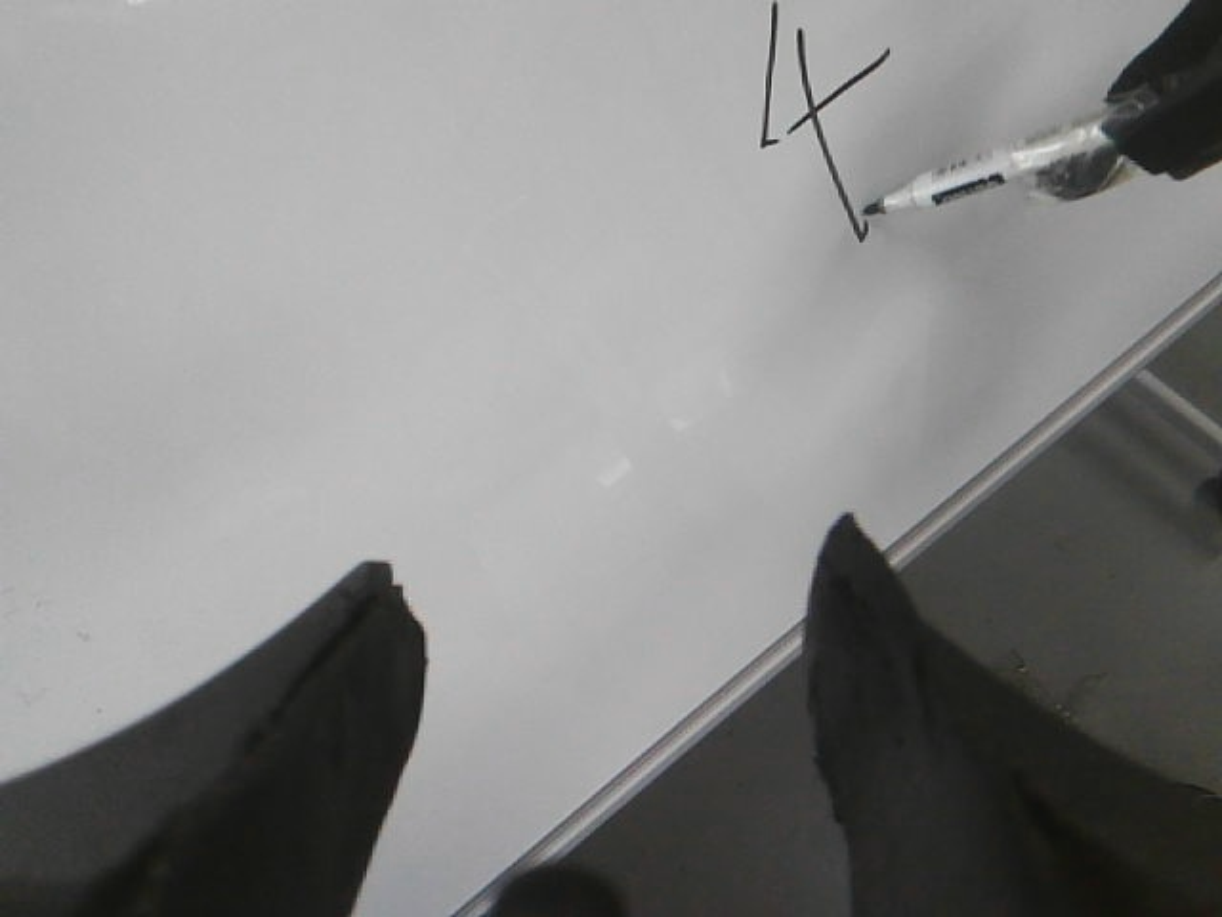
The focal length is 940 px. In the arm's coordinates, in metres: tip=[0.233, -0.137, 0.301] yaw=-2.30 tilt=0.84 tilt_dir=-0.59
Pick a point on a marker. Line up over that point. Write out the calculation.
Marker: pixel (1072, 161)
Where the gripper would land: (718, 885)
Gap right in the image ≈ 0.147 m
Gap up in the image ≈ 0.225 m
Image right, in the arm's axes = (cos(yaw), sin(yaw)) = (cos(-2.30), sin(-2.30)) = (-0.666, -0.746)
Image up, in the arm's axes = (-sin(yaw), cos(yaw)) = (0.746, -0.666)
Move = gap right * image right + gap up * image up = 0.147 * (-0.666, -0.746) + 0.225 * (0.746, -0.666) = (0.070, -0.260) m
Goal = tip + move = (0.233, -0.137) + (0.070, -0.260) = (0.303, -0.397) m
Distance to move = sqrt(0.070^2 + (-0.260)^2) = 0.269 m
Lined up before moving (within 0.02 m)? 0.269 >= 0.02, so no
